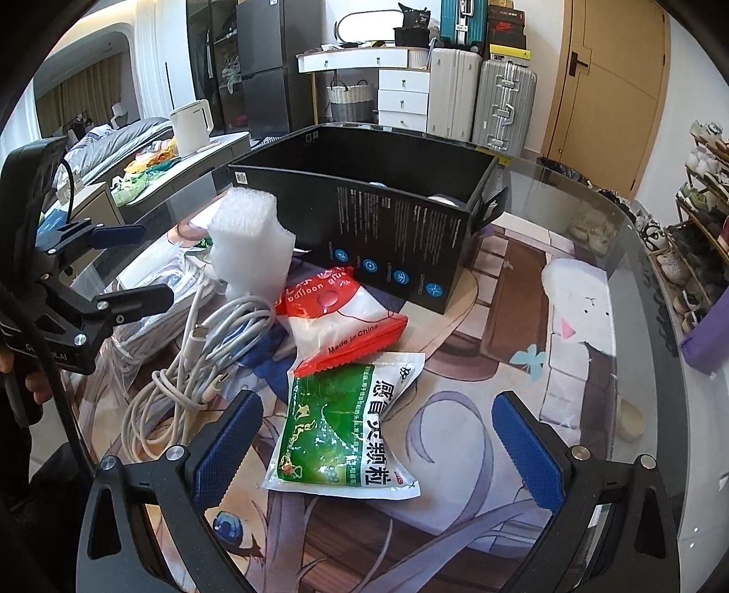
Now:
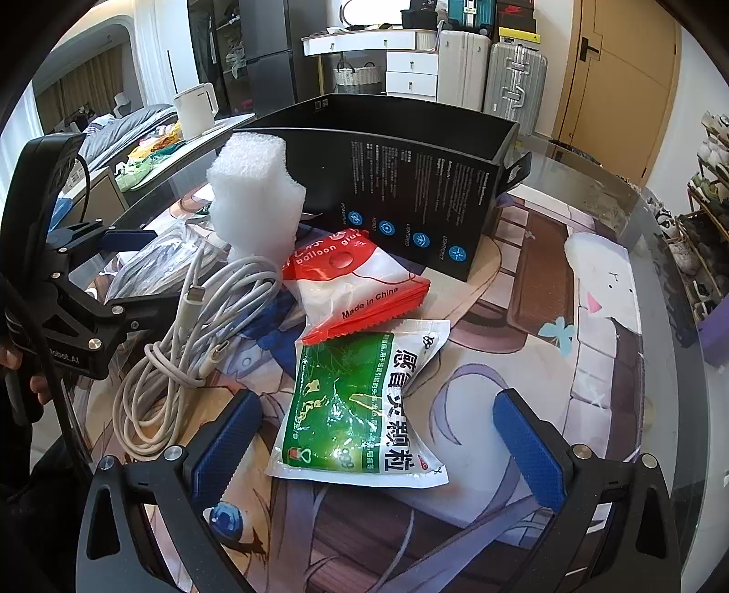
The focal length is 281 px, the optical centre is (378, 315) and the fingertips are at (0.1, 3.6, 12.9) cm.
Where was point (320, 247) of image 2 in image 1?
[308, 286]
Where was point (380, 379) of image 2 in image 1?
[361, 407]
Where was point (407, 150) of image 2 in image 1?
[387, 197]
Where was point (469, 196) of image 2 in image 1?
[443, 239]
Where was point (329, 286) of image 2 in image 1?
[317, 324]
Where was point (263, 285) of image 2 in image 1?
[258, 322]
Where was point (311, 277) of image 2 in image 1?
[301, 315]
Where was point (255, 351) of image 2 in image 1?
[251, 379]
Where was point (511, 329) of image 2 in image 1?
[484, 358]
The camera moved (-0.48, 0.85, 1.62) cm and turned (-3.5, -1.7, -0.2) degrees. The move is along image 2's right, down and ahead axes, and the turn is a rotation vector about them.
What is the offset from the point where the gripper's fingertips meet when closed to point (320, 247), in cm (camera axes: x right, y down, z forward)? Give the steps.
Match in image 1: (308, 286)
Lens distortion: small
Without the rotation = (308, 286) rotated by (3.5, 1.7, 0.2) degrees = (316, 269)
Shift in y = 269 − 247 = 22 px
Pixels from centre = 269 − 315 = -46 px
Depth = (focal length × move down − pixels from centre × move ahead) ÷ shift = (281 × 0.85 − (-46) × 1.62) ÷ 22 = (238.85 − (-74.52)) ÷ 22 = 313.37 ÷ 22 = 14.2 cm
Right of the camera ≈ -3.1 cm
Down from the camera ≈ -3.6 cm
From the fingertips = (right, down, depth) − fingertips = (-3.1, -3.6, 14.2) − (0.1, 3.6, 12.9) = (-3.2, -7.2, 1.3) cm
Would closing now pinch that exact spot? no
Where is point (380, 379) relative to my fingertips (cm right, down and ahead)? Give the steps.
Match in image 1: (361, 407)
Lens distortion: small
Without the rotation = (361, 407) rotated by (3.5, 1.7, 0.2) degrees = (369, 388)
Shift in x = 369 − 380 = -11 px
Pixels from centre = 369 − 378 = -9 px
Depth = (focal length × move right − pixels from centre × move ahead) ÷ shift = (281 × (-0.48) − (-9) × 1.62) ÷ (-11) = (-134.88 − (-14.58)) ÷ (-11) = -120.3 ÷ (-11) = 10.9 cm
Right of the camera = (x − centre x) × depth ÷ focal length = (380 − 378) × 10.9 ÷ 281 = 0.1 cm
Down from the camera = (y − centre y) × depth ÷ focal length = (379 − 315) × 10.9 ÷ 281 = 2.5 cm
From the fingertips = (right, down, depth) − fingertips = (0.1, 2.5, 10.9) − (0.1, 3.6, 12.9) = (0.0, -1.1, -2.0) cm
Would closing now pinch that exact spot? maybe
